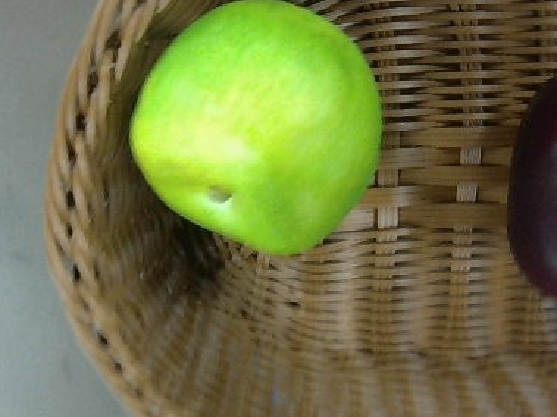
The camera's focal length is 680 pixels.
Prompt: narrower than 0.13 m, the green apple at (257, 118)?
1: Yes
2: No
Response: 1

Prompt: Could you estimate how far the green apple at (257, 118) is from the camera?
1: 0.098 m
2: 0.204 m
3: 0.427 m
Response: 2

